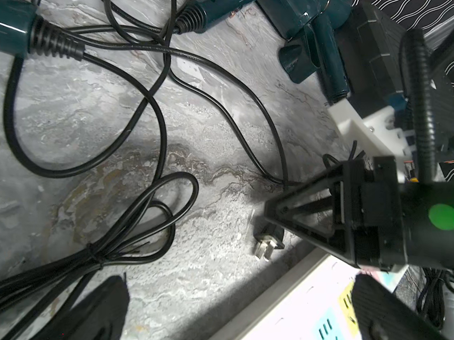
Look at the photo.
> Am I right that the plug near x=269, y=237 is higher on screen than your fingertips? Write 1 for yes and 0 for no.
1
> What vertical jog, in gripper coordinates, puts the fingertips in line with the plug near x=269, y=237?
0.08 metres down
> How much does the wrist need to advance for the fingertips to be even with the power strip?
0.04 metres
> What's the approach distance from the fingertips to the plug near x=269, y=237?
0.10 metres
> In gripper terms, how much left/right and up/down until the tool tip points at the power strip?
0.04 metres right / 0.11 metres down
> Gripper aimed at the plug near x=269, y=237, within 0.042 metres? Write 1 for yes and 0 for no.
0
